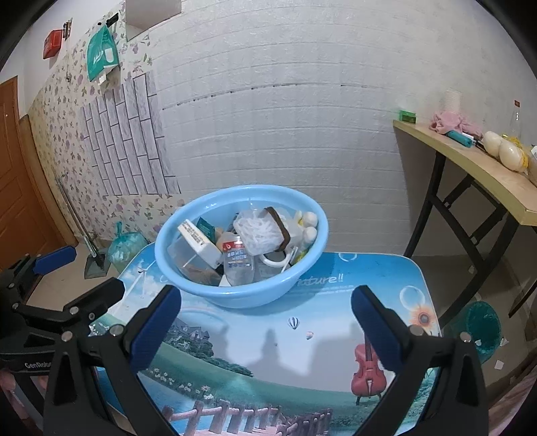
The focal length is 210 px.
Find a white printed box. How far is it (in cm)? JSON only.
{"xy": [198, 241], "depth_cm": 24.0}
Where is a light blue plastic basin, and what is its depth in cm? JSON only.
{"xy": [208, 295], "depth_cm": 19.6}
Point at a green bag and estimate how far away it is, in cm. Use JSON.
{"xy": [124, 248], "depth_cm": 96.9}
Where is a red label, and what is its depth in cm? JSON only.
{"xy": [233, 245], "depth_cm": 25.4}
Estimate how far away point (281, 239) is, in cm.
24.7
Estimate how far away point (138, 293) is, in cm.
31.2
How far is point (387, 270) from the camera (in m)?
0.308
